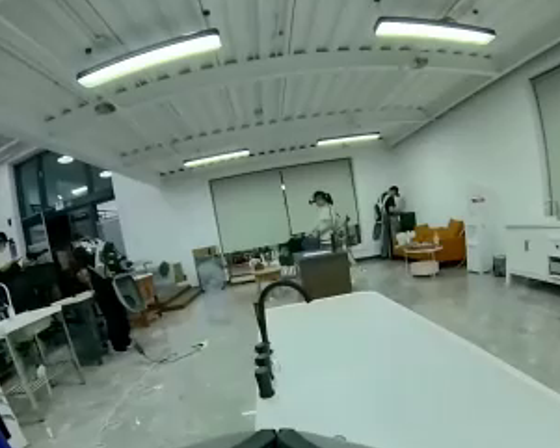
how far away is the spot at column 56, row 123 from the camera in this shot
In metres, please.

2.90 m

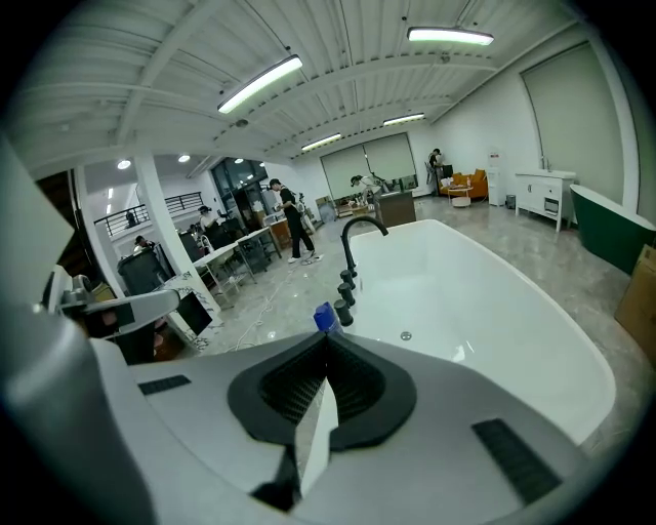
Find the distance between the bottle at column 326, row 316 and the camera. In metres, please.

0.32 m

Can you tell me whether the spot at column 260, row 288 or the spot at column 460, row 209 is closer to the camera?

the spot at column 260, row 288

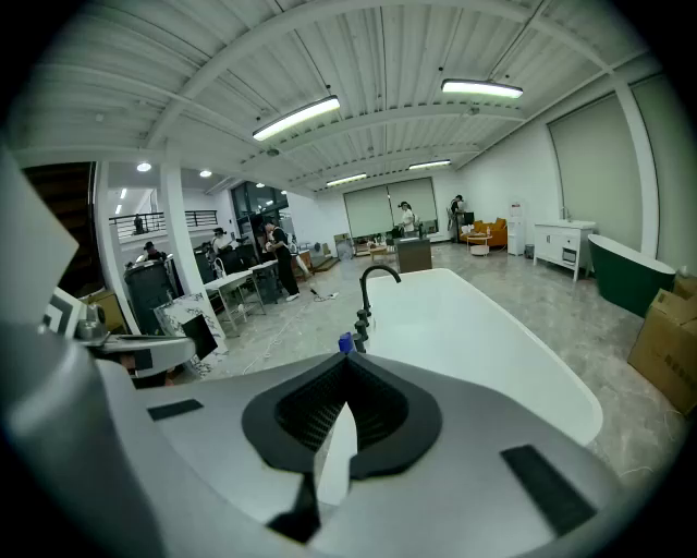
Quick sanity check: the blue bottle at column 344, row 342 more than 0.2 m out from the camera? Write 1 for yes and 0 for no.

1

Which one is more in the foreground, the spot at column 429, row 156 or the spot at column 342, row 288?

the spot at column 342, row 288

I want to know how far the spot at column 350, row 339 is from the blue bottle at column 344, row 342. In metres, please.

0.02 m

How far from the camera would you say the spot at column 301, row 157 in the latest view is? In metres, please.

3.12 m

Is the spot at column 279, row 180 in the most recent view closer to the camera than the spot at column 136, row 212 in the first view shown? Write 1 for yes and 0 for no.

1

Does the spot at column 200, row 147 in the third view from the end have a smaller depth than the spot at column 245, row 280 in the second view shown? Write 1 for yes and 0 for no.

0

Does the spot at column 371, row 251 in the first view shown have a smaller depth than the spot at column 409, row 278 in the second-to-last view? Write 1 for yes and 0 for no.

0

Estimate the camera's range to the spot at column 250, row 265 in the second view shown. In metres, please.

3.02 m

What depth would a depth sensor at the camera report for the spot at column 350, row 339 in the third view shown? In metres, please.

0.45 m

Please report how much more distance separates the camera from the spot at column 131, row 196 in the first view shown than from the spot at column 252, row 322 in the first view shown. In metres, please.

2.32 m

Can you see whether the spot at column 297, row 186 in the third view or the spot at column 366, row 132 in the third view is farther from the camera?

the spot at column 297, row 186 in the third view

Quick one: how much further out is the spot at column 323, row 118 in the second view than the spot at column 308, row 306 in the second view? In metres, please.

1.48 m

